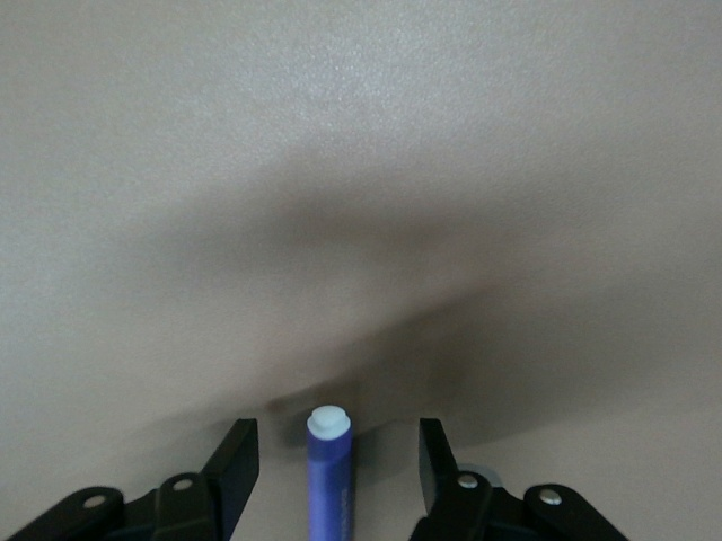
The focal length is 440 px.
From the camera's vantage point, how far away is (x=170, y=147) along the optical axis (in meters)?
0.131

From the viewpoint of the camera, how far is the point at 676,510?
0.162 m

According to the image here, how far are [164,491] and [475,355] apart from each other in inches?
3.93

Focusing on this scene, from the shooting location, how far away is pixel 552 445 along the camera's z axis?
6.12 inches

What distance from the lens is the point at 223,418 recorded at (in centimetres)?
15.4

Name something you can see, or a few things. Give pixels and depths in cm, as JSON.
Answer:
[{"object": "purple pen", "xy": [329, 475], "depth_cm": 14.5}]

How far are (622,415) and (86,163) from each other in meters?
0.195

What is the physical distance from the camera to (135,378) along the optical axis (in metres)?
0.151

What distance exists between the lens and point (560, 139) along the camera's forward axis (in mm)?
129

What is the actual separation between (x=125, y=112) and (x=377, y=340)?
0.104m

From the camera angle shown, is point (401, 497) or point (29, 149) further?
point (401, 497)

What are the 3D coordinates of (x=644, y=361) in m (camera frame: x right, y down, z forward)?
(0.095, 0.029, 0.147)

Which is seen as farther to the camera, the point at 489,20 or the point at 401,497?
the point at 401,497

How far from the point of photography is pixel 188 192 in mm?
134

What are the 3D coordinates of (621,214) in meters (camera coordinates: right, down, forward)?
(0.079, -0.019, 0.134)

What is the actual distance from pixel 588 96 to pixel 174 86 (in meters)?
0.121

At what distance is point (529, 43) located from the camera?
0.402 ft

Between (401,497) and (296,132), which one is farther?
(401,497)
